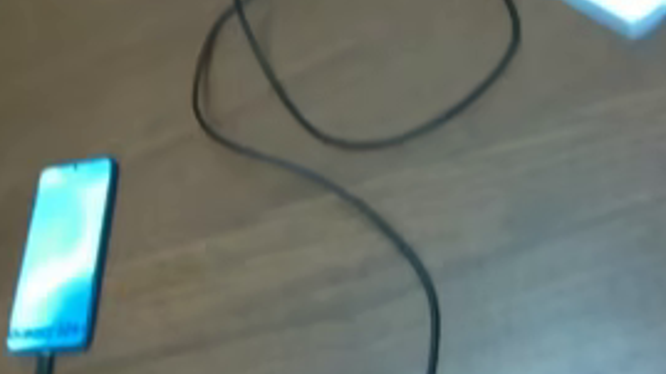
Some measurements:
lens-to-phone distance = 61.2 centimetres.
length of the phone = 15.8 centimetres.
